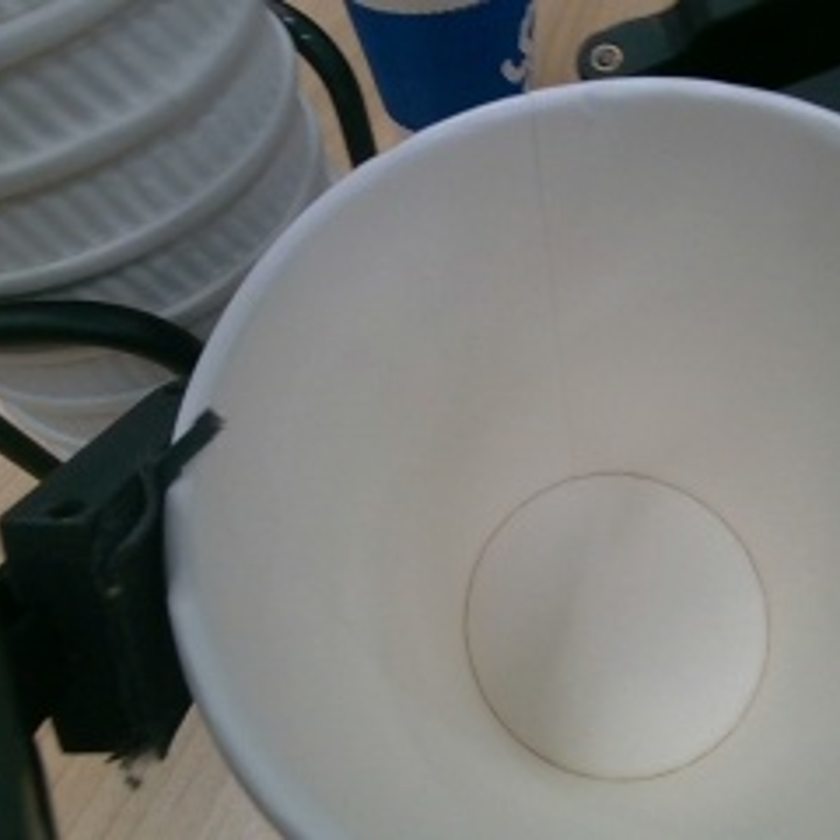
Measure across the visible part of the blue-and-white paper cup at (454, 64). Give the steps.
Actual span ≈ 5.7 cm
Edge pixels: (372, 64), (530, 64)
Span in pixels = 530 - 372 = 158 px
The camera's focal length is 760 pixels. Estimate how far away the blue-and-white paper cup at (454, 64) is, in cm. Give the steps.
Distance = focal length × actual span / span in pixels = 760 × 5.7 / 158 = 27.4 cm
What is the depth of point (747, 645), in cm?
11.0
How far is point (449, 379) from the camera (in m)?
0.10
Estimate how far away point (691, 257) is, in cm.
8.7
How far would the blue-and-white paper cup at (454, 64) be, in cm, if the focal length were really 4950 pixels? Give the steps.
Distance = focal length × actual span / span in pixels = 4950 × 5.7 / 158 = 178.6 cm
